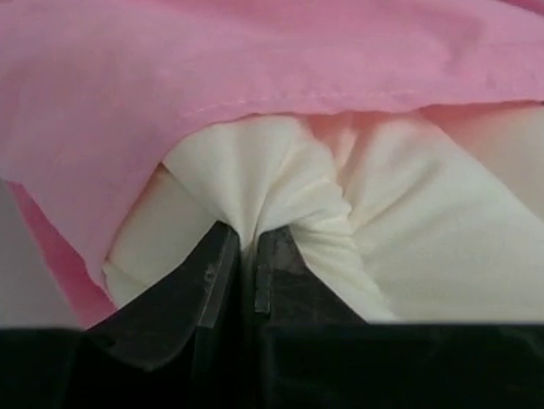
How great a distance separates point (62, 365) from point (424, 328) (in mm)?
21

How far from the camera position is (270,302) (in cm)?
9.0

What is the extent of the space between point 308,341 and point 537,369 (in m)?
0.01

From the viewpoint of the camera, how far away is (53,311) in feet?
1.21

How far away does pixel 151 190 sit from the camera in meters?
0.15

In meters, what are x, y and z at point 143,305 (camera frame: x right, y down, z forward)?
(-0.020, 0.015, 0.091)

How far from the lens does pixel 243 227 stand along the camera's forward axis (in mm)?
128

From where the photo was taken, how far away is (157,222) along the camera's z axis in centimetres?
14.5

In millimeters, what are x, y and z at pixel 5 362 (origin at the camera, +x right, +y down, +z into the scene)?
(-15, 9, 34)

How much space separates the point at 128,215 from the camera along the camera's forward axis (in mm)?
147

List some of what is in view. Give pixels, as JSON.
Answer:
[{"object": "pink pillowcase", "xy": [240, 35]}, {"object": "pillow", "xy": [467, 248]}]

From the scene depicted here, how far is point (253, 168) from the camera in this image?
0.14 metres

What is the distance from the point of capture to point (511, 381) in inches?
1.28
